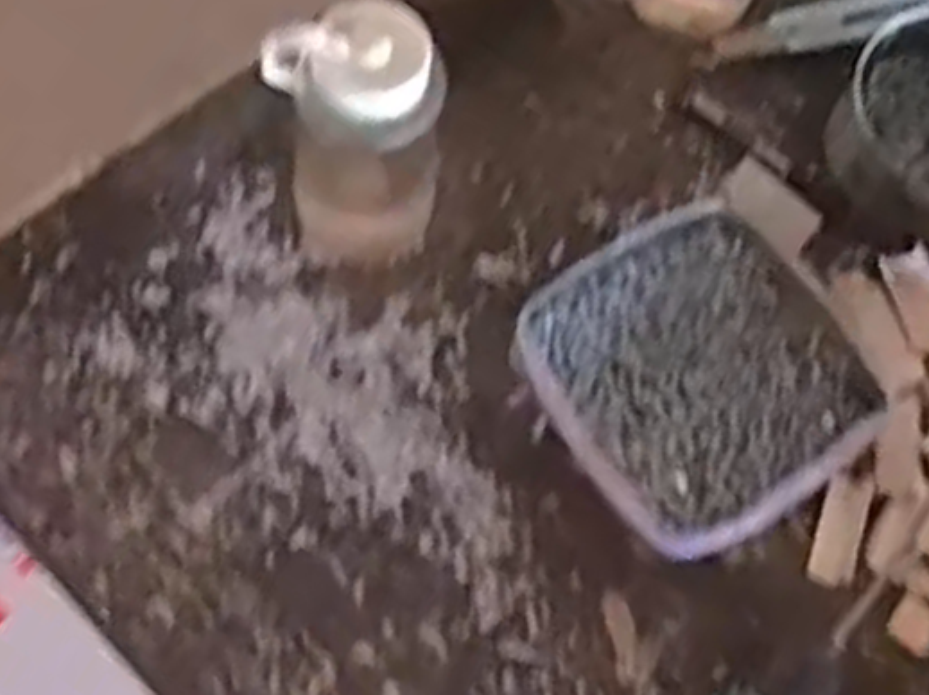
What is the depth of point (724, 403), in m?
0.84
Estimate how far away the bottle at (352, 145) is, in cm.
86.8
